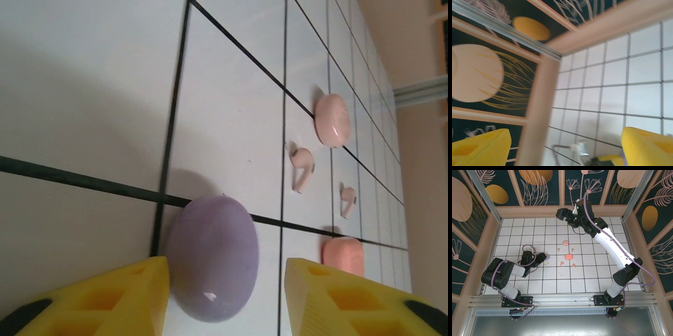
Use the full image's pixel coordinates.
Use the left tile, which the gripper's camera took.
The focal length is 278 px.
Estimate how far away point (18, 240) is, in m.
0.073
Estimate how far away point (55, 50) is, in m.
0.085
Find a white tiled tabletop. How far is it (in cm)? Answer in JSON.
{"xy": [85, 91], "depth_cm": 9.1}
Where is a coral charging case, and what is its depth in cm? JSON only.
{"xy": [343, 255], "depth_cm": 22.1}
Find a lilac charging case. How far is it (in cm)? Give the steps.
Position in the image: (213, 266)
Endpoints: (206, 197), (220, 322)
Size in pixels = √((220 - 206)² + (322 - 197)²) = 126 px
True size ≈ 4.5 cm
Distance = focal length · true size / size in pixels = 278 · 4.5 / 126 = 9.9 cm
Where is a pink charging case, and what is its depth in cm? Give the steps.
Position in the image: (332, 119)
Endpoints: (331, 94), (334, 146)
Size in pixels = √((334 - 331)² + (146 - 94)²) = 52 px
True size ≈ 4.6 cm
Distance = focal length · true size / size in pixels = 278 · 4.6 / 52 = 24.6 cm
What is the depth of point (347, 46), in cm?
37.8
